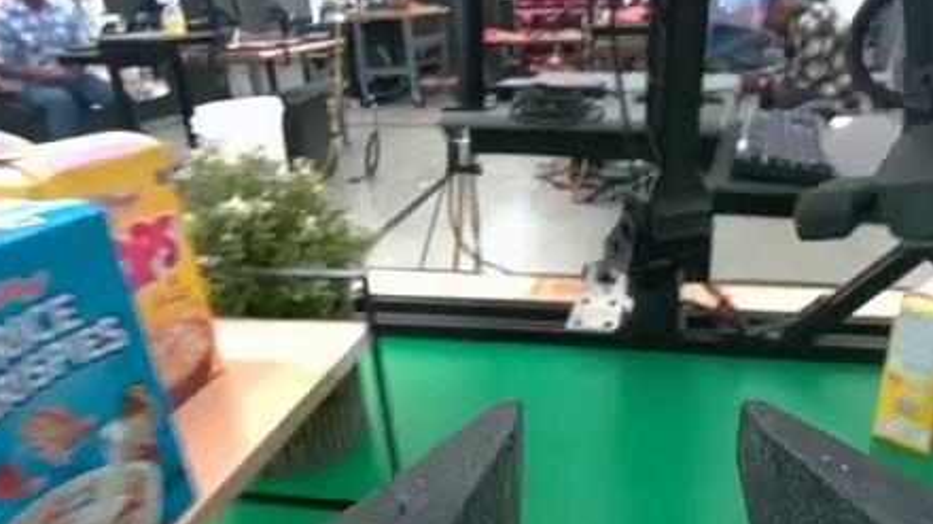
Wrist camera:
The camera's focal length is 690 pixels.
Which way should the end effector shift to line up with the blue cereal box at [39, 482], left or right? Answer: left
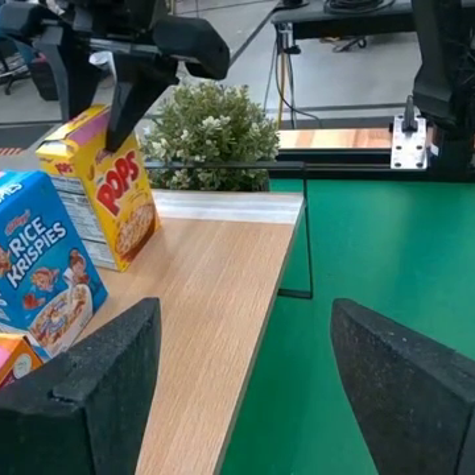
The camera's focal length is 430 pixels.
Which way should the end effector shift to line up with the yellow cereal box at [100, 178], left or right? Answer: left
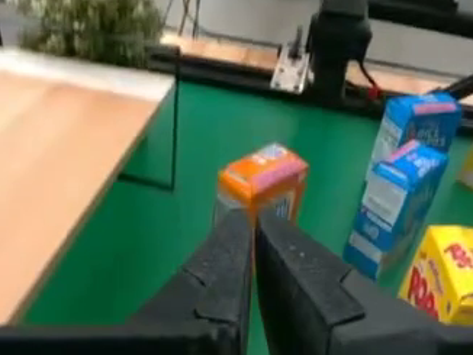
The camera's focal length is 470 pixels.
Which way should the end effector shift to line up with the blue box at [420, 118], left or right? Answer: right
